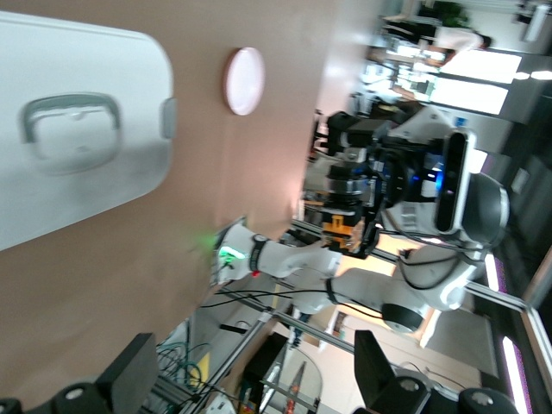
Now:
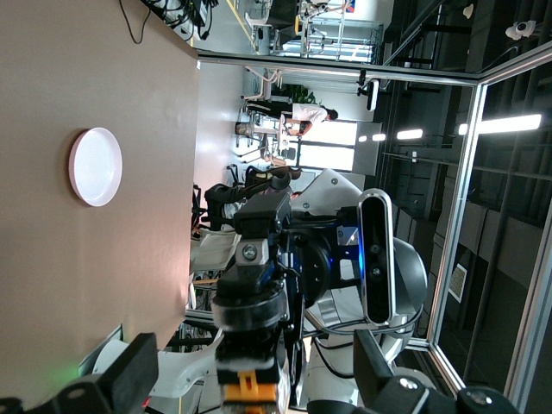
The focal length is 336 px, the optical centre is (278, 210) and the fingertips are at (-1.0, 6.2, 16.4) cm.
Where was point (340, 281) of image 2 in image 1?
[419, 196]
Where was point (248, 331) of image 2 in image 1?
[342, 194]
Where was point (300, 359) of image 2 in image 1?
[373, 235]
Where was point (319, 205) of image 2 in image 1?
[417, 135]
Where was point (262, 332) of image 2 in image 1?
[350, 197]
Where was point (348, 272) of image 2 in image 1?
[428, 190]
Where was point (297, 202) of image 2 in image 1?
[399, 130]
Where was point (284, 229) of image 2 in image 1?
[381, 147]
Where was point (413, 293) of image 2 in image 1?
[486, 223]
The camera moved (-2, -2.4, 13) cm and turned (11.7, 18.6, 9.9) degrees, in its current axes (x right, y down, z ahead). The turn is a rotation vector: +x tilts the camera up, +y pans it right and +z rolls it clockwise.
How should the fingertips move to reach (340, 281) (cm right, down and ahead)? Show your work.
Match in image 1: (419, 196)
Lens distortion: small
With the camera's turn undone = (419, 196) rotated by (-11.7, -18.6, -9.9) degrees = (305, 250)
Shift in x = 305 - 340 = -35 px
Pixels from centre = 305 - 278 = 27 px
Depth = (focal length × move right - pixels from centre × move ahead) / shift = (336 × (-2) - 27 × 13) / (-35) = (-672 - 351) / (-35) = -1023 / (-35) = 29.2 cm
Right of the camera = (x - centre x) × depth / focal length = (340 - 278) × 29.2 / 336 = 5.4 cm
Down from the camera = (y - centre y) × depth / focal length = (281 - 210) × 29.2 / 336 = 6.2 cm
Offset = (right, down, depth) - fingertips = (5.4, 6.2, 29.2) - (-1.0, 6.2, 16.4) = (6.4, 0.0, 12.8) cm
Would closing now pinch that exact spot? no
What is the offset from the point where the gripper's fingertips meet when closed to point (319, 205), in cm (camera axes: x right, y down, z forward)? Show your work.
Match in image 1: (417, 135)
Lens distortion: small
With the camera's turn undone = (417, 135) rotated by (-11.7, -18.6, -9.9) degrees = (291, 196)
Shift in x = 291 - 319 = -28 px
Pixels from centre = 291 - 278 = 13 px
Depth = (focal length × move right - pixels from centre × move ahead) / shift = (336 × (-2) - 13 × 13) / (-28) = (-672 - 169) / (-28) = -841 / (-28) = 30.0 cm
Right of the camera = (x - centre x) × depth / focal length = (319 - 278) × 30.0 / 336 = 3.7 cm
Down from the camera = (y - centre y) × depth / focal length = (205 - 210) × 30.0 / 336 = -0.4 cm
Offset = (right, down, depth) - fingertips = (3.7, -0.4, 30.0) - (-1.0, 6.2, 16.4) = (4.7, -6.6, 13.6) cm
Would closing now pinch that exact spot? no
